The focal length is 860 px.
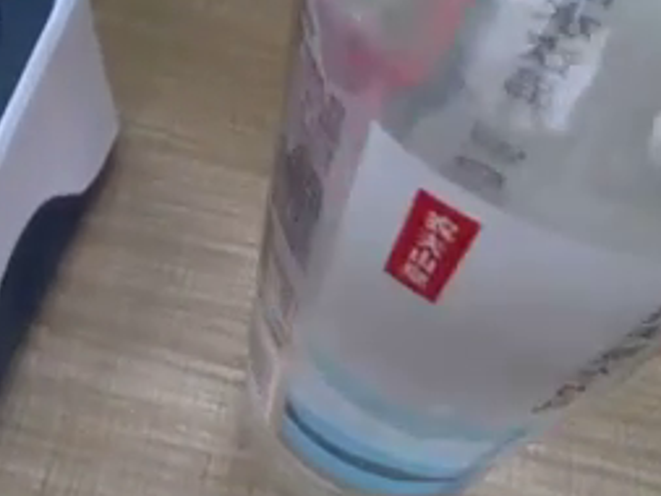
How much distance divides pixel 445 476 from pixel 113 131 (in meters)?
0.136

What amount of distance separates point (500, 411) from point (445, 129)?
5.8 cm

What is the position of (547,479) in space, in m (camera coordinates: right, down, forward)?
(0.054, 0.058, 0.224)

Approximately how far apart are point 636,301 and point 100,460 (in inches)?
6.22

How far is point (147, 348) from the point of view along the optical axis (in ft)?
0.730

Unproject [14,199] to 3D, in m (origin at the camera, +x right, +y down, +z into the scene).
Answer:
(-0.071, -0.011, 0.185)

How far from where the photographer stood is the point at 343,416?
5.28 inches

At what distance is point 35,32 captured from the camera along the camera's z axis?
0.183m

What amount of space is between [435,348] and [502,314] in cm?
1.4

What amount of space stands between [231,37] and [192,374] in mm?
111

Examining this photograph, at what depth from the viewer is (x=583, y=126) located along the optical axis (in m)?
0.070

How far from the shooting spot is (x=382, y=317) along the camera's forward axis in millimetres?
100

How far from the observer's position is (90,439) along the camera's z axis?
0.211 metres

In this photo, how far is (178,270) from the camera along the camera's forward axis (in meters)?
0.233

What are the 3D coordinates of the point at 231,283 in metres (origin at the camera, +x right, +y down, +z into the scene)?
(-0.027, 0.009, 0.233)

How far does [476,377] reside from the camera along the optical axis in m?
0.108

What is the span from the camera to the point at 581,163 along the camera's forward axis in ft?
0.238

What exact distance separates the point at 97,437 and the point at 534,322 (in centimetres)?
14.9
